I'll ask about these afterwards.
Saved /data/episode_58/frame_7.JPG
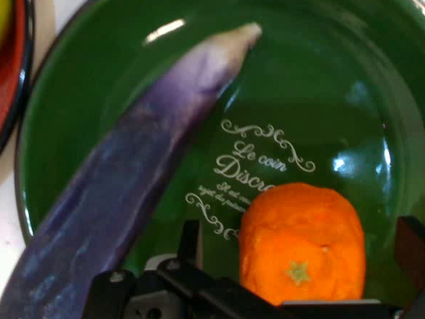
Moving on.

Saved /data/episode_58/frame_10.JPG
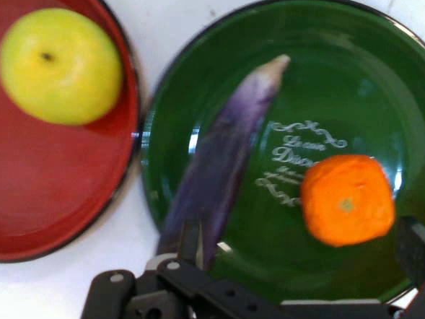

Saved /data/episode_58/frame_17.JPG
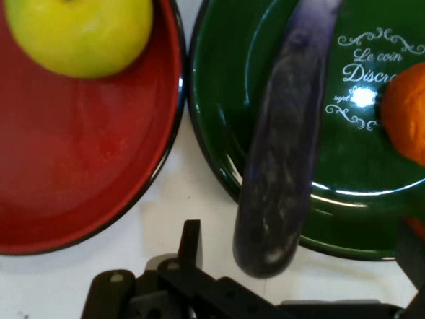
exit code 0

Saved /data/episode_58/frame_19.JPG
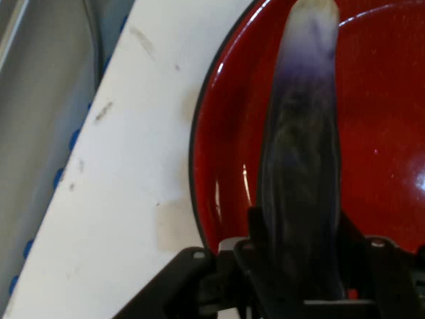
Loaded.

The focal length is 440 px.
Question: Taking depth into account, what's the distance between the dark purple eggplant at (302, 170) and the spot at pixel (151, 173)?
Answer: approximately 0.158 m

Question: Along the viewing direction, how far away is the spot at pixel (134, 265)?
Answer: approximately 0.299 m

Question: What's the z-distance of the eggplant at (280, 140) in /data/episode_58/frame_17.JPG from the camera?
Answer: approximately 0.243 m

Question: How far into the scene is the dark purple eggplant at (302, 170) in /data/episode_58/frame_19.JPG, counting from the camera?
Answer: approximately 0.155 m

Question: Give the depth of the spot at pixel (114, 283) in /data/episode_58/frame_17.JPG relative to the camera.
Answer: approximately 0.120 m

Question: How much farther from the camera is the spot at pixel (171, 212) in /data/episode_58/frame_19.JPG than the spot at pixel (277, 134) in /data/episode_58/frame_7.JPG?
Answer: 0.061 m

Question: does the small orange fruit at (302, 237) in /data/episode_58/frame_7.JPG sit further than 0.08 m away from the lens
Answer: yes

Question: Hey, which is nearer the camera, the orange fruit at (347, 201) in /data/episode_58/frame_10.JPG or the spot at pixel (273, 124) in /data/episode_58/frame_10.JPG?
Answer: the orange fruit at (347, 201) in /data/episode_58/frame_10.JPG

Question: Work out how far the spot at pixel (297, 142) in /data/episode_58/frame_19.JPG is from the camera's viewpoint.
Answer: approximately 0.157 m

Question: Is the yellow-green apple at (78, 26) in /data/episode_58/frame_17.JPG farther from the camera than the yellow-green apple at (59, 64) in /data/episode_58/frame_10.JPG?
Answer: no

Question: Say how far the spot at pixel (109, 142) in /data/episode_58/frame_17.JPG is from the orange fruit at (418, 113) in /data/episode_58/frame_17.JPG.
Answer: approximately 0.204 m

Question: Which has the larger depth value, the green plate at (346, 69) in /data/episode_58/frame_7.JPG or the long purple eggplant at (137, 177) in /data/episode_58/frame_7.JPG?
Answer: the green plate

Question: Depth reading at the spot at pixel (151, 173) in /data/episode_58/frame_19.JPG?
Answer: approximately 0.295 m

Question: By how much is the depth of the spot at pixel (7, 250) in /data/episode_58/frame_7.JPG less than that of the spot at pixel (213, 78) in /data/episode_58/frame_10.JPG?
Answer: 0.072 m

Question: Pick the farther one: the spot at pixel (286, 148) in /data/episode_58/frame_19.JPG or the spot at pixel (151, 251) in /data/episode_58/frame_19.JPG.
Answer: the spot at pixel (151, 251) in /data/episode_58/frame_19.JPG

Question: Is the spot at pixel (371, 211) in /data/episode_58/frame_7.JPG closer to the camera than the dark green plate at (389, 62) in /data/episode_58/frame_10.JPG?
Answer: yes

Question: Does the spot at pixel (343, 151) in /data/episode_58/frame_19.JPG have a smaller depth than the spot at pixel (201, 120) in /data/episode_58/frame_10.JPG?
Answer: yes

